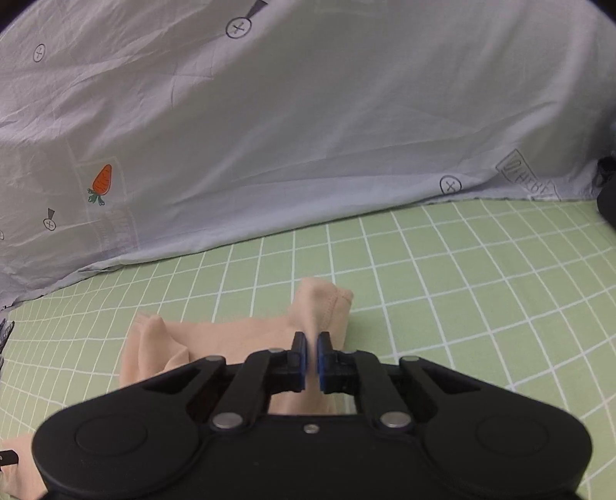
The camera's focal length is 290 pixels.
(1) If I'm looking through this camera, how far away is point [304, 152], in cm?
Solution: Point [304, 152] sits about 30.8 cm away.
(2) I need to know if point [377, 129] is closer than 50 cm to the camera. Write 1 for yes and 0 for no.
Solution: 1
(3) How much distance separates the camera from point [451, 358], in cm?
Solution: Depth: 17.7 cm.
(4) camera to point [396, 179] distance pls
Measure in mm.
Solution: The camera is 315 mm from point [396, 179].
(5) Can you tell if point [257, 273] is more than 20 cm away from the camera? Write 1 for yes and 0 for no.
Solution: 1
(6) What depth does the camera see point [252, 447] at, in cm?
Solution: It's 4.7 cm away.
